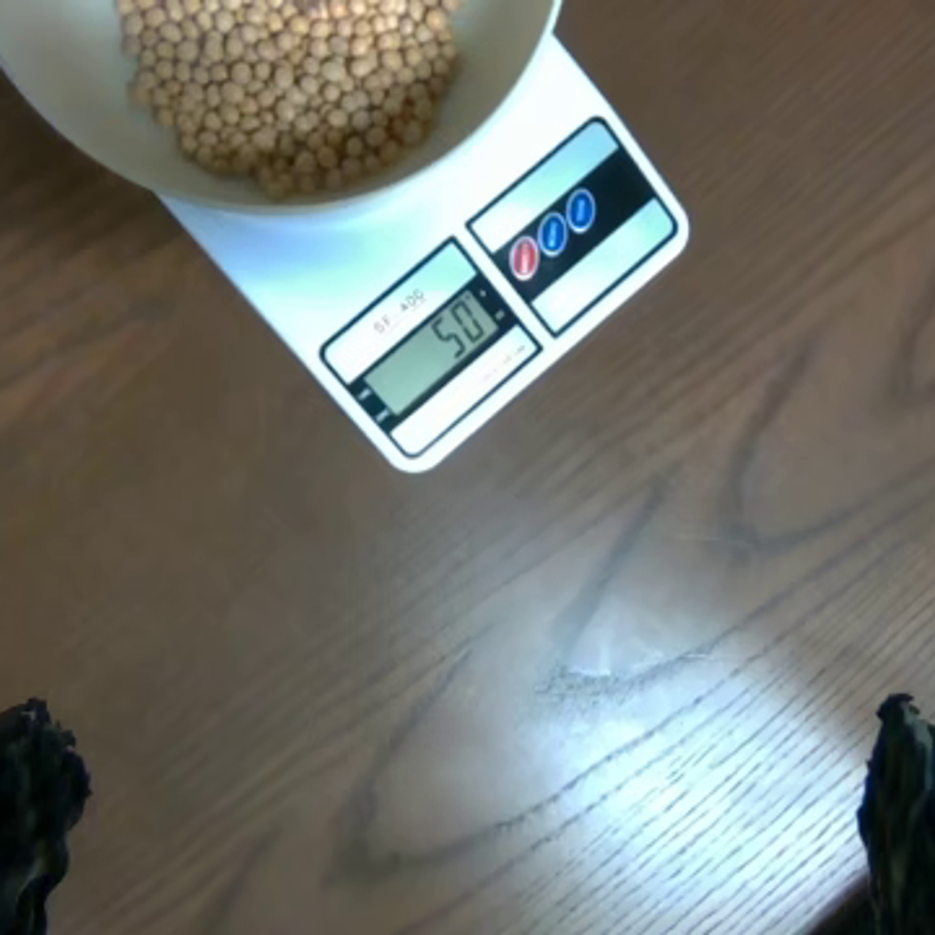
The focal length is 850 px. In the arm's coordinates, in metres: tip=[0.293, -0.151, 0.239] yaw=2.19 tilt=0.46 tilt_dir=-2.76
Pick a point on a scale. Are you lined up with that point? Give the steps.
Scale: at (486, 299)
Spot straight below the gripper: (405, 546)
Error right in the image ≈ 0.029 m
Error up in the image ≈ 0.096 m
Image right, in the arm's axes = (cos(yaw), sin(yaw)) = (cos(2.19), sin(2.19)) = (-0.580, 0.814)
Image up, in the arm's axes = (-sin(yaw), cos(yaw)) = (-0.814, -0.580)
Move = error right · image right + error up · image up = 0.029 · (-0.580, 0.814) + 0.096 · (-0.814, -0.580) = (-0.095, -0.032) m
New position = tip + move = (0.293, -0.151) + (-0.095, -0.032) = (0.198, -0.183) m
Length of the move = √((-0.095)² + (-0.032)²) = 0.100 m
Lined up (within 0.02 m)? 0.100 ≥ 0.02, so no
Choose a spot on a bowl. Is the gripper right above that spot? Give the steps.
Bowl: at (87, 118)
Spot straight below the gripper: (405, 546)
Error right in the image ≈ -0.096 m
Error up in the image ≈ 0.134 m
Image right, in the arm's axes = (cos(yaw), sin(yaw)) = (cos(2.19), sin(2.19)) = (-0.580, 0.814)
Image up, in the arm's axes = (-sin(yaw), cos(yaw)) = (-0.814, -0.580)
Move = error right · image right + error up · image up = -0.096 · (-0.580, 0.814) + 0.134 · (-0.814, -0.580) = (-0.053, -0.156) m
New position = tip + move = (0.293, -0.151) + (-0.053, -0.156) = (0.240, -0.307) m
Length of the move = √((-0.053)² + (-0.156)²) = 0.165 m
Lined up (within 0.02 m)? 0.165 ≥ 0.02, so no
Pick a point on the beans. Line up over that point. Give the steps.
Beans: at (294, 81)
Spot straight below the gripper: (405, 546)
Error right in the image ≈ -0.040 m
Error up in the image ≈ 0.161 m
Image right, in the arm's axes = (cos(yaw), sin(yaw)) = (cos(2.19), sin(2.19)) = (-0.580, 0.814)
Image up, in the arm's axes = (-sin(yaw), cos(yaw)) = (-0.814, -0.580)
Move = error right · image right + error up · image up = -0.040 · (-0.580, 0.814) + 0.161 · (-0.814, -0.580) = (-0.108, -0.126) m
New position = tip + move = (0.293, -0.151) + (-0.108, -0.126) = (0.185, -0.277) m
Length of the move = √((-0.108)² + (-0.126)²) = 0.166 m
Lined up already (within 0.02 m)? 0.166 ≥ 0.02, so no
